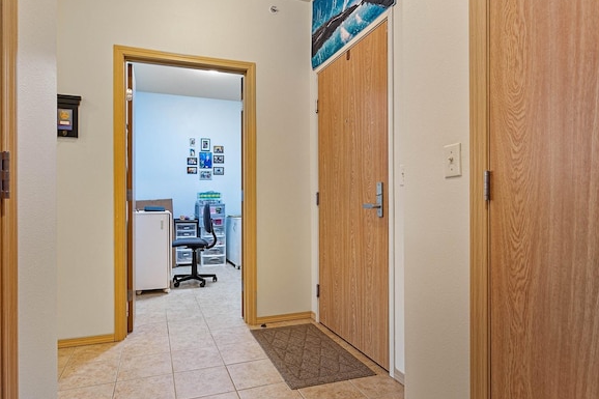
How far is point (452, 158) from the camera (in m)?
1.15
